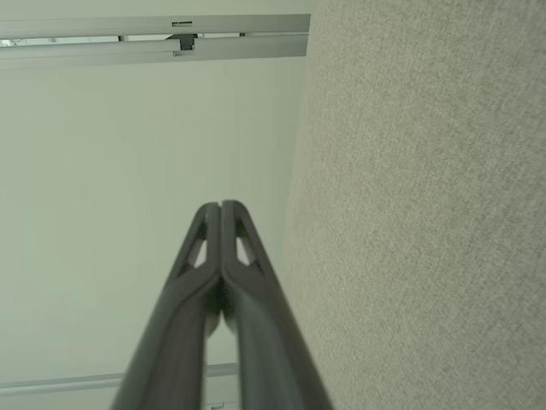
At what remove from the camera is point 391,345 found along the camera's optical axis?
0.273 m

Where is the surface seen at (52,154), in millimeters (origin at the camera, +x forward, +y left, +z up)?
(678, 396, 90)

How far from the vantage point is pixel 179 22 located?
60.8cm

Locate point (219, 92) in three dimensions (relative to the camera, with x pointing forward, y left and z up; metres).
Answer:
(0.687, 0.092, 0.194)

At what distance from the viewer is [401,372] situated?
0.875 ft

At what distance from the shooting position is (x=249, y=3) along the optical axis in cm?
61.9

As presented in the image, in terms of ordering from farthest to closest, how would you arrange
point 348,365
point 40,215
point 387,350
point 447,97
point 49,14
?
point 40,215 > point 49,14 > point 348,365 > point 387,350 > point 447,97

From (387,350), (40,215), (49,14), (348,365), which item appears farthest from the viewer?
(40,215)

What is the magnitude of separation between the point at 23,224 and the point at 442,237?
0.782 meters

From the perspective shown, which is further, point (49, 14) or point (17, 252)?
point (17, 252)

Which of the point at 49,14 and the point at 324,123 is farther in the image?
the point at 49,14

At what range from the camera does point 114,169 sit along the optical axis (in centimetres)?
72.4

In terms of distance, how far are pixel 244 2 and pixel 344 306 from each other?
49.3 centimetres

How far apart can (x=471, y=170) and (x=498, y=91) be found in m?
0.035

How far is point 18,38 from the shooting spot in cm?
56.7

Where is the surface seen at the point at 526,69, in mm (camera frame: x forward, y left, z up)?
(159, -91, 50)

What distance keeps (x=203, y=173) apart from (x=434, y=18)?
0.607m

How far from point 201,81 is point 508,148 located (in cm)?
57.0

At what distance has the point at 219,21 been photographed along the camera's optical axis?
2.049 feet

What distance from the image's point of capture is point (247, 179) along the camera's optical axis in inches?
31.50

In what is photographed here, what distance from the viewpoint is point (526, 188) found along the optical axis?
16.6cm

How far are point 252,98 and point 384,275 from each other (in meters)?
0.503

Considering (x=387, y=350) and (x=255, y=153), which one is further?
(x=255, y=153)
